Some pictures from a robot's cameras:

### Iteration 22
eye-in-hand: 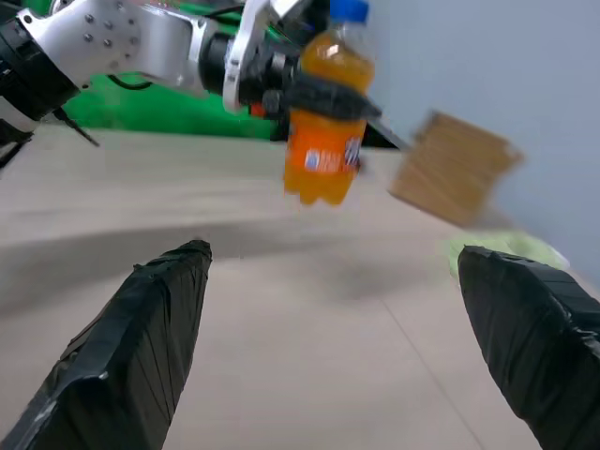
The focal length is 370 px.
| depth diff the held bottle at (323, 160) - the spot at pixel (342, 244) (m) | -0.176 |

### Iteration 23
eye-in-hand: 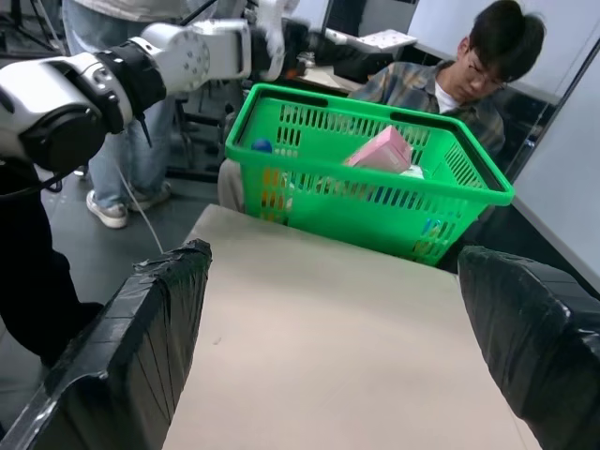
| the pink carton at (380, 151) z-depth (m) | 0.538 |
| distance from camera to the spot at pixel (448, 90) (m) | 1.024 |
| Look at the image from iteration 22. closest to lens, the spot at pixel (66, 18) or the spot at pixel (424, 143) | spot at pixel (66, 18) |
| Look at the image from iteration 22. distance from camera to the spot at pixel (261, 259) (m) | 0.398 |
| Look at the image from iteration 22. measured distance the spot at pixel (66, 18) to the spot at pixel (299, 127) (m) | 0.169 |
